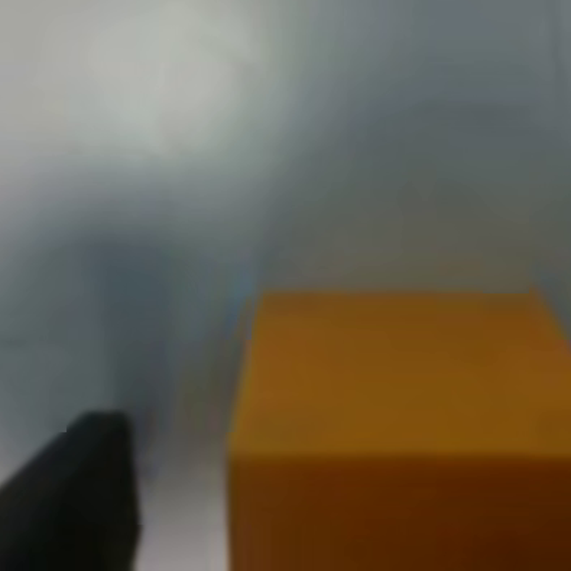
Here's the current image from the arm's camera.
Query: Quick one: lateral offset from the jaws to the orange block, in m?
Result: 0.004 right
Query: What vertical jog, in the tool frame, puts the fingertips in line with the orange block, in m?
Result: 0.020 up
